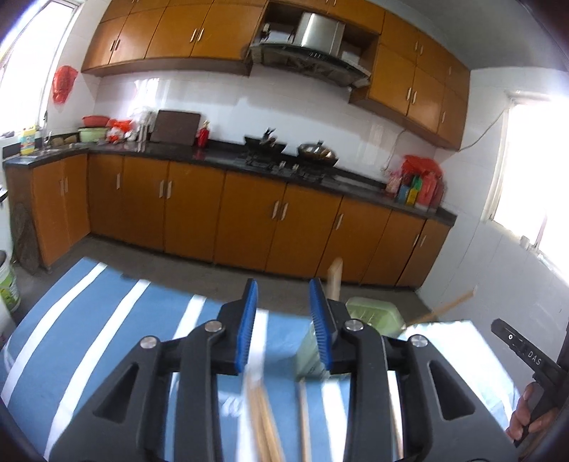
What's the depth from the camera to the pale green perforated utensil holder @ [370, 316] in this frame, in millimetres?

301

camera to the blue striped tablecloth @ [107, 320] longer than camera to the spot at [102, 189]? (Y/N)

N

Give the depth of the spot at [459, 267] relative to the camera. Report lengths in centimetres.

137.6

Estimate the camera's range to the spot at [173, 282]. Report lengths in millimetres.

1244

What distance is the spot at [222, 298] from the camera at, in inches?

49.6

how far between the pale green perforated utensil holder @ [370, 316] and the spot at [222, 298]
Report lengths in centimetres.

111.8

